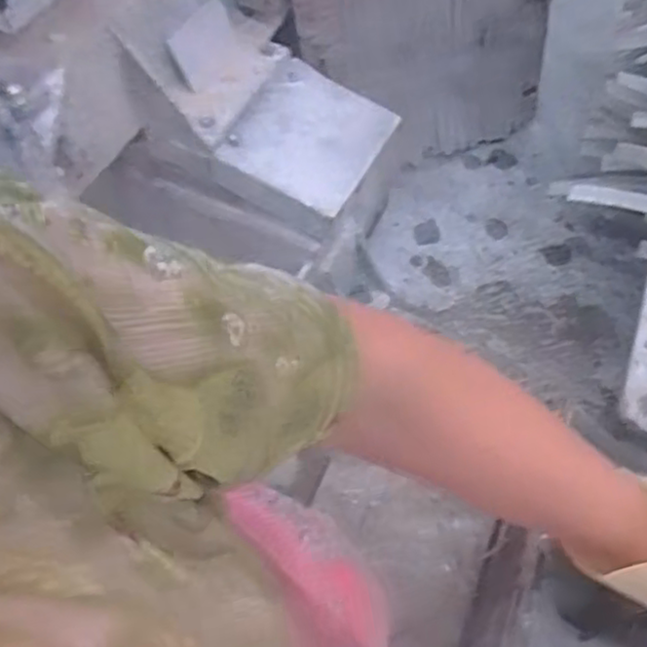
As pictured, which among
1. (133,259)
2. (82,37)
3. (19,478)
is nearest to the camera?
(19,478)

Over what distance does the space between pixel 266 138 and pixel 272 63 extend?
163 mm

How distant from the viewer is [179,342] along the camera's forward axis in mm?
219

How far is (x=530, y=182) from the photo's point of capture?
1646 mm

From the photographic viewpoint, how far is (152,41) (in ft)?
3.710

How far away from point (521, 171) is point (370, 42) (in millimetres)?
515

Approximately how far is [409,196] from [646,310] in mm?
625

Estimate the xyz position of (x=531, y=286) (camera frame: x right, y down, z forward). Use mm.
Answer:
(453, -81, 1497)

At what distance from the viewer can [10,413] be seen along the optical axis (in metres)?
0.179

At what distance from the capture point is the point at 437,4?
1341 mm

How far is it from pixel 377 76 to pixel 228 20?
330 millimetres

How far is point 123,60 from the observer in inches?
40.78

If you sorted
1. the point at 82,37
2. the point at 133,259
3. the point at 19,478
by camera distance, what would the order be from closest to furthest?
the point at 19,478
the point at 133,259
the point at 82,37

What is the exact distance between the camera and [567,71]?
1.701 metres

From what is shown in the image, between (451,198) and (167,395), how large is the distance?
152.8 centimetres

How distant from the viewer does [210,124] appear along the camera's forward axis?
3.903ft

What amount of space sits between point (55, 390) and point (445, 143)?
62.13 inches

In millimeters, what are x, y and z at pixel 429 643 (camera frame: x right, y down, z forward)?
(173, 504, 1147)

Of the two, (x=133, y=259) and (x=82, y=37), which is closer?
(x=133, y=259)

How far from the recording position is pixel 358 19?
52.77 inches

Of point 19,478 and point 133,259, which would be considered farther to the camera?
point 133,259

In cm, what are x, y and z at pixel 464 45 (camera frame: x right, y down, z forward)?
(29.5, -57.9, 143.1)

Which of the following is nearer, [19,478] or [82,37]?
[19,478]
